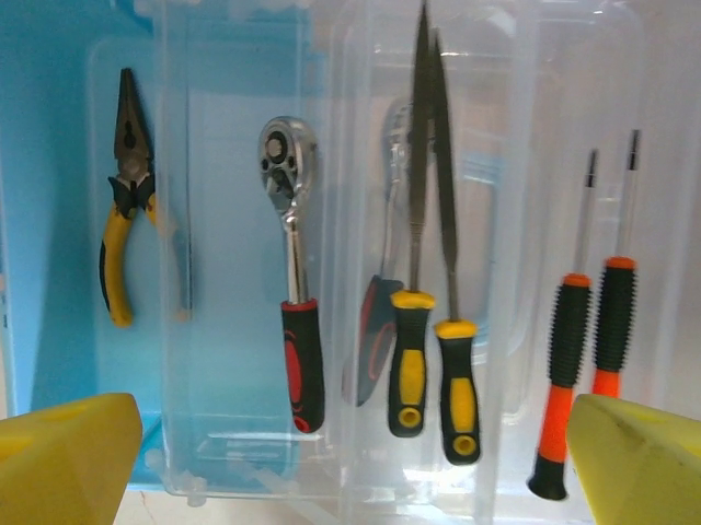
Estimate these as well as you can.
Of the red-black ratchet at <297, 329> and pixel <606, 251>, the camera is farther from pixel <606, 251>.
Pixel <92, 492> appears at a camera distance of 3.1 in.
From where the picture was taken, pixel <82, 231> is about 10.8 in away.
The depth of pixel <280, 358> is 11.5 in.
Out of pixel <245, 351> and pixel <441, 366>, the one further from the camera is pixel <245, 351>.
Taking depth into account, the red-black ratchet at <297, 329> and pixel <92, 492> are 4.9 in apart.
